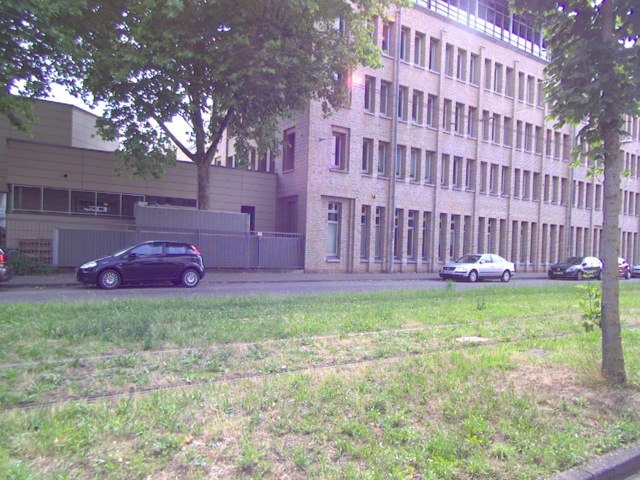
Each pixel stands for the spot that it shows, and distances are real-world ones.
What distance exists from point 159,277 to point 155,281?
3.88 ft

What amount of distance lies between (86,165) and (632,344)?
20259 mm

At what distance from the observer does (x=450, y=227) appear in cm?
2969

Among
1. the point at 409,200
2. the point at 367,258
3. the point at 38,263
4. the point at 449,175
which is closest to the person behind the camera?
the point at 38,263

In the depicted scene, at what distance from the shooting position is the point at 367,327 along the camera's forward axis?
7.62m

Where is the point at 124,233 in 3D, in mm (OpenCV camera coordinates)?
(-7914, -264, 17777)

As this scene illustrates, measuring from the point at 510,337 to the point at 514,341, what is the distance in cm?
14

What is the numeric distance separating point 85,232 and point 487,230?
83.7 ft

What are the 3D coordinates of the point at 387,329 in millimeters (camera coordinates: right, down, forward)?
(1132, 1435, 7568)

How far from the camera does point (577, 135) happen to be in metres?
5.19

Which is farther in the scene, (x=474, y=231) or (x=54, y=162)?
(x=474, y=231)

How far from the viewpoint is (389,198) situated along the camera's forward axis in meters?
25.9

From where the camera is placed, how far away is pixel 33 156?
18.4 meters

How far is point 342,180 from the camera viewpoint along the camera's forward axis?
23.9m

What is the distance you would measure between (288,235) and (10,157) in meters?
12.5

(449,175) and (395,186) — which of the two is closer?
(395,186)

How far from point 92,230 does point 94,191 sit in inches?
311

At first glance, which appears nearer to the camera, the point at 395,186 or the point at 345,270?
the point at 345,270

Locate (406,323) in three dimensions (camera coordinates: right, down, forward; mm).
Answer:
(1597, 1486, 8389)

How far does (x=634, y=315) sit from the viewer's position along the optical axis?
10.7 m

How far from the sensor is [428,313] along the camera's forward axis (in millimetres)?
9384

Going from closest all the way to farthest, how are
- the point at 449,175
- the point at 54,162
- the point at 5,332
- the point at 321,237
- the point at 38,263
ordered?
1. the point at 5,332
2. the point at 38,263
3. the point at 54,162
4. the point at 321,237
5. the point at 449,175

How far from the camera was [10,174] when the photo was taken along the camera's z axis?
58.9 ft
